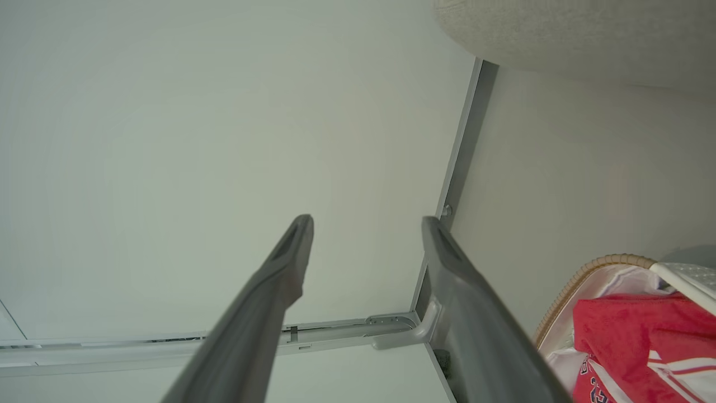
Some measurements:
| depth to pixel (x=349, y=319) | 92.4 cm |
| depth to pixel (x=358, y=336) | 85.6 cm |
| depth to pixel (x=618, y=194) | 39.8 cm |
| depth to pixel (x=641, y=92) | 36.5 cm |
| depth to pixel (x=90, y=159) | 55.5 cm |
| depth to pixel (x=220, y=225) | 68.4 cm |
